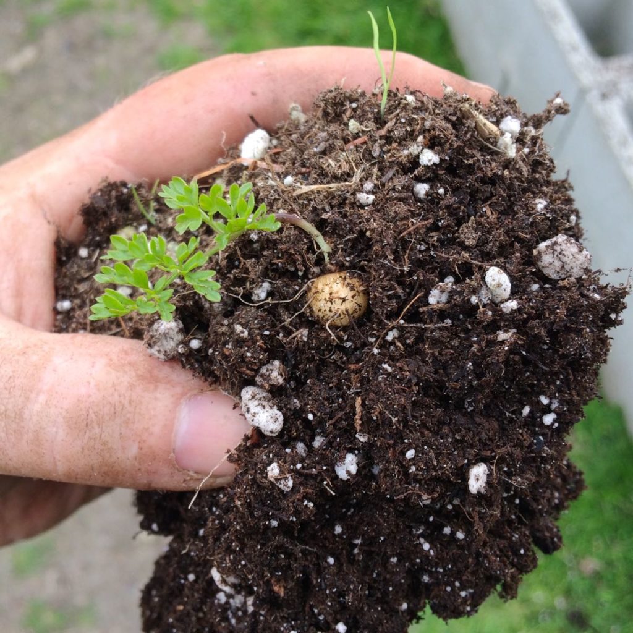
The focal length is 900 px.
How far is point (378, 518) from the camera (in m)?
0.157
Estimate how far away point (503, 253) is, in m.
0.154
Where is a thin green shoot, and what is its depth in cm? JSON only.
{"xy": [379, 58], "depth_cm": 15.5}
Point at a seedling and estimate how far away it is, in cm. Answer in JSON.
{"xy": [182, 253], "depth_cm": 14.8}
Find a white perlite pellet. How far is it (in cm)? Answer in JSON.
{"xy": [562, 258], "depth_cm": 15.1}
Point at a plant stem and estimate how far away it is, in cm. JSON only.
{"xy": [307, 229], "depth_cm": 15.2}
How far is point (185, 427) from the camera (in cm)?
15.9
